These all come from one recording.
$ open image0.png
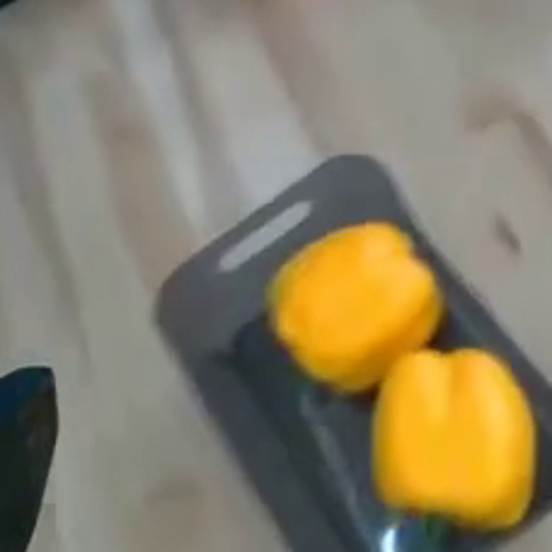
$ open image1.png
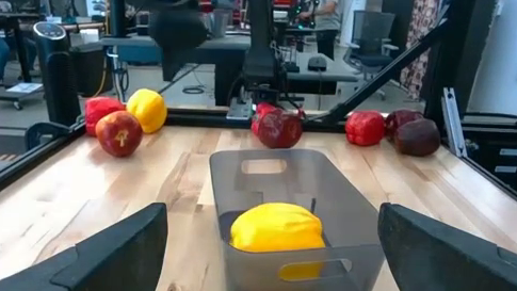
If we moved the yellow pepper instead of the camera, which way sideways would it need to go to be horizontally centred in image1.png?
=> right
